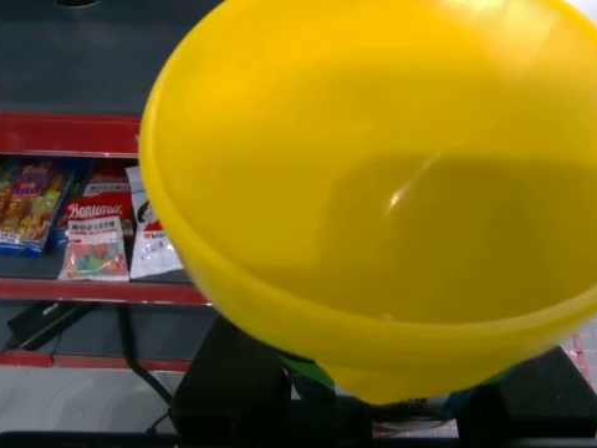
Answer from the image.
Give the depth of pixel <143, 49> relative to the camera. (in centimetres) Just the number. 42.6
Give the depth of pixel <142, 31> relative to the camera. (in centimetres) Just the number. 44.2
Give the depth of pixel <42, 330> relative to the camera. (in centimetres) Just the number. 107.6
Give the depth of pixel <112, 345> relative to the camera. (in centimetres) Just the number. 109.1
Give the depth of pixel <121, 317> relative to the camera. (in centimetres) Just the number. 111.4
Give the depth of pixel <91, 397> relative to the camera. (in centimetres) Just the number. 110.8
